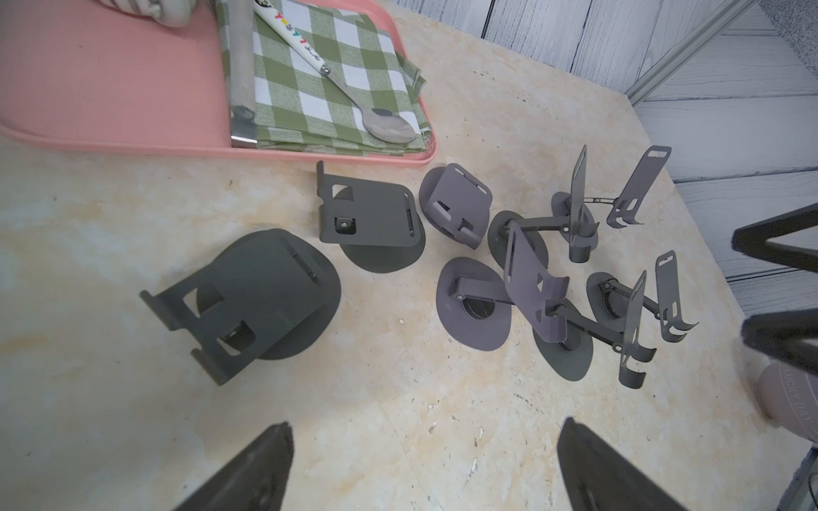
fingertip centering move for the spoon at pixel column 326, row 69: 8.3 cm left / 12.3 cm up
side shift to align with the black stand at pixel column 248, row 300: 10.2 cm left
TCP approach offset of the spoon at pixel column 326, row 69: 24.4 cm
the black stand at pixel column 248, row 300 depth: 17.1 cm
